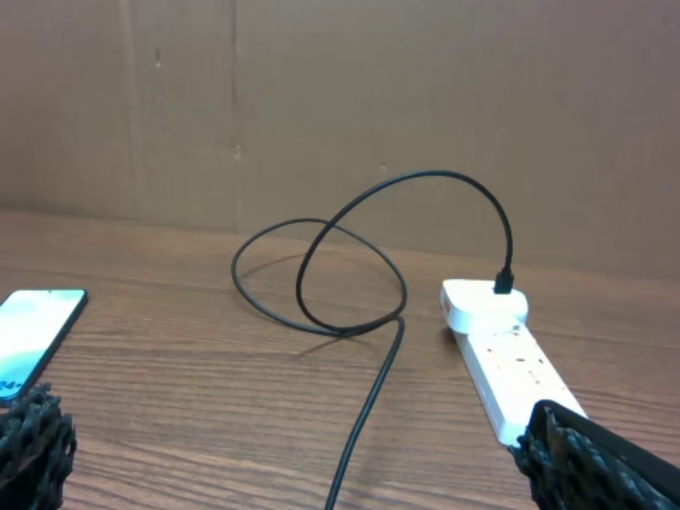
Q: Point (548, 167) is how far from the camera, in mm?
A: 574
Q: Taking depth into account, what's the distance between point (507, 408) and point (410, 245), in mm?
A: 319
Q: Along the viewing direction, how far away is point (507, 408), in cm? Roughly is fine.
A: 34
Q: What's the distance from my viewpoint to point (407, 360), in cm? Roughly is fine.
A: 41
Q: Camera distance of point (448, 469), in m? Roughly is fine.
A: 0.31
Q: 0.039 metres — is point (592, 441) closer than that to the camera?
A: no
